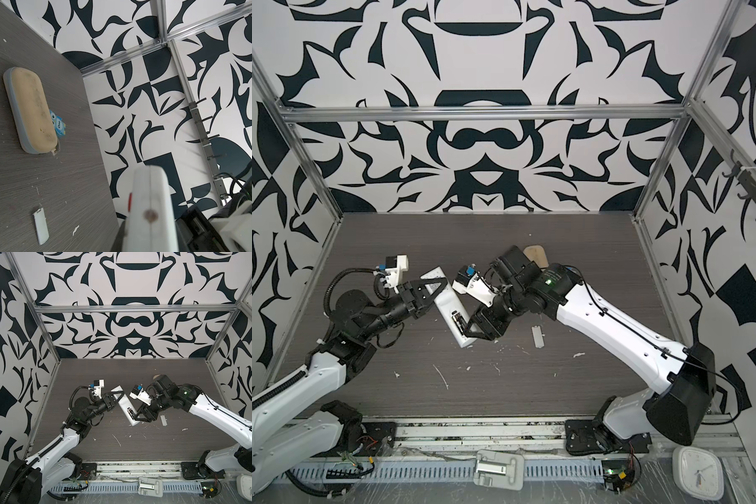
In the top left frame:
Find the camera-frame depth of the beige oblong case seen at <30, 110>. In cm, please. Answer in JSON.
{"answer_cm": 35.7}
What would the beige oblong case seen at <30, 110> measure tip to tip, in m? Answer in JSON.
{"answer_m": 0.175}
